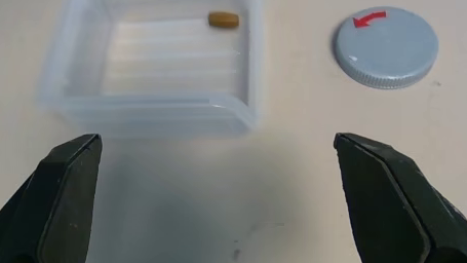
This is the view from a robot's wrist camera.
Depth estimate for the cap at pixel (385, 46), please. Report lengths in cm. 21.1 centimeters
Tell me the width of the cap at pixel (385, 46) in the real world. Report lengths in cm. 5.0 centimeters
